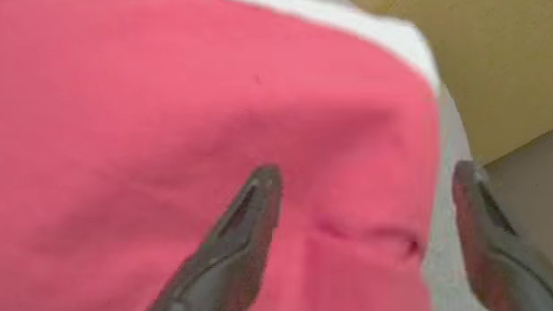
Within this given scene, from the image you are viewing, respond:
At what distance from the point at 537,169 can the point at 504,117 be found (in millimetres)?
96

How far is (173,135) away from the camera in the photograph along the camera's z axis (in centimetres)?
20.2

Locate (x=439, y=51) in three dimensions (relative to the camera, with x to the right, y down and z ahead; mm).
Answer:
(157, -101, 408)

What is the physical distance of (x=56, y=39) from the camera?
20.3 centimetres

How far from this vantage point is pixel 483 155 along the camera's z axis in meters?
0.530

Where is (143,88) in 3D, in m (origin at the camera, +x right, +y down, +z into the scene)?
(-0.057, -0.030, 0.207)

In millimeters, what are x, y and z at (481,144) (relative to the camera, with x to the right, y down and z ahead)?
(250, -13, 509)

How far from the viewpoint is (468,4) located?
360 mm

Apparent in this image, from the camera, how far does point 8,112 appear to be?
183 millimetres

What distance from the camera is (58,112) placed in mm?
192

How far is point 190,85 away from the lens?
0.695 ft

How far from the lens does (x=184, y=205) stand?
0.615 feet

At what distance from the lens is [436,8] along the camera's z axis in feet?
1.226
